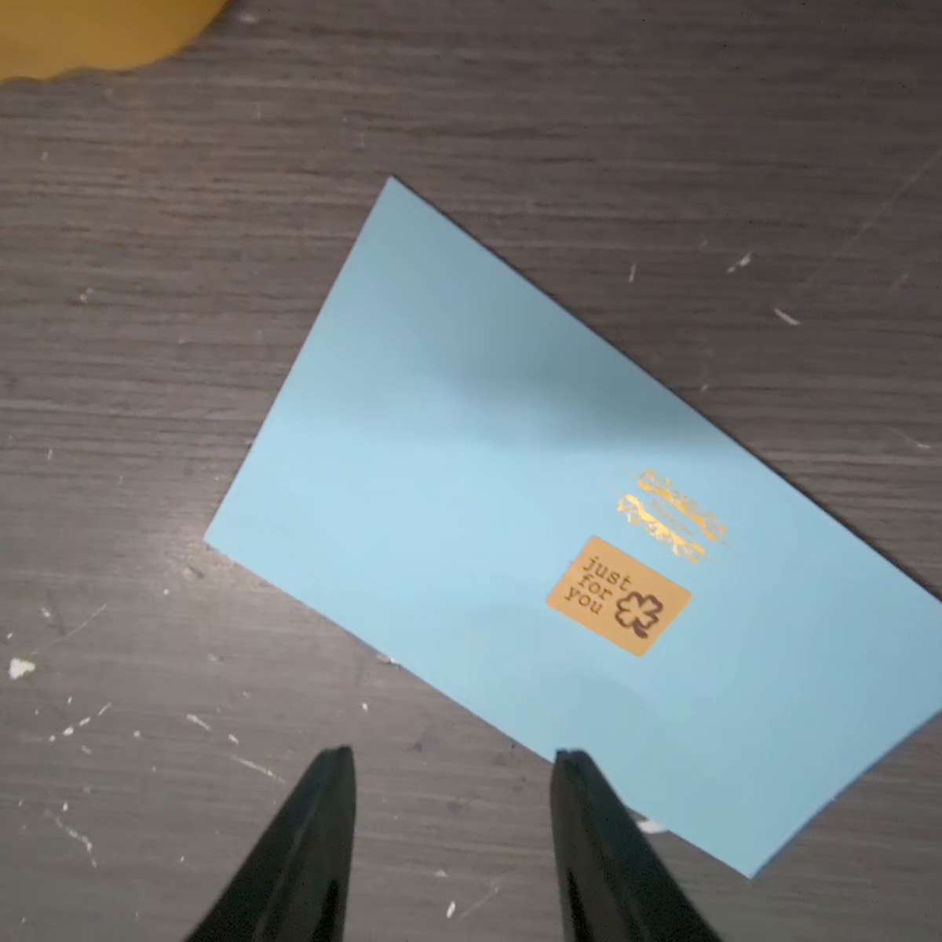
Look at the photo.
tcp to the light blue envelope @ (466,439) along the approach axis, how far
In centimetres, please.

I'd say 7.5 centimetres.

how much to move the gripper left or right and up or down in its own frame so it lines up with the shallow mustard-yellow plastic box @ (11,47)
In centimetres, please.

Move 9.2 centimetres to the left and 11.2 centimetres up.

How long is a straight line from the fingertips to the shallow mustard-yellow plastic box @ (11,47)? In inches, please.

My estimate: 6.3 inches.

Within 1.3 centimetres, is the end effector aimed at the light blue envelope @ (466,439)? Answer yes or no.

No.

